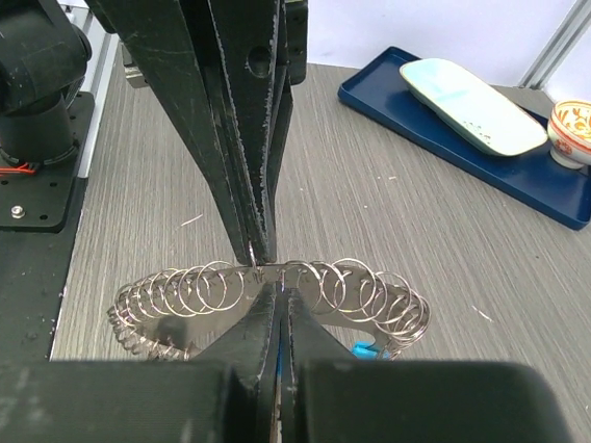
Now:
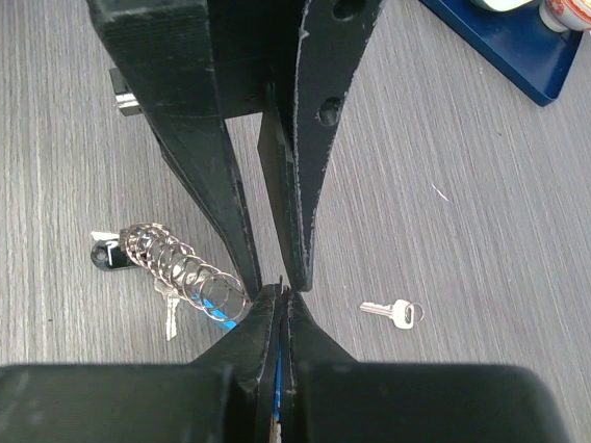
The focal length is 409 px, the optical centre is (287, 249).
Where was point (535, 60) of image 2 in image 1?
[558, 193]
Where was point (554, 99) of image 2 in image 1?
[587, 222]
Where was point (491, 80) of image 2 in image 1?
[517, 211]
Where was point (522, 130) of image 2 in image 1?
[561, 252]
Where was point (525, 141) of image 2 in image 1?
[567, 262]
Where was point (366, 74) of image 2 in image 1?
[393, 213]
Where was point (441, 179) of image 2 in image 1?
[481, 300]
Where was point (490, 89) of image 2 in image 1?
[517, 219]
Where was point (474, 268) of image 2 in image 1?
hidden
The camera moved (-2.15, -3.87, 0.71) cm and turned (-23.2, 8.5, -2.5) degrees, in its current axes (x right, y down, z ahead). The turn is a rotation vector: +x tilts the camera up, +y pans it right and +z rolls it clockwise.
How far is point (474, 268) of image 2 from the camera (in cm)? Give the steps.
Match in image 1: hidden, so can't triangulate
Depth by eye ≈ 38.8 cm
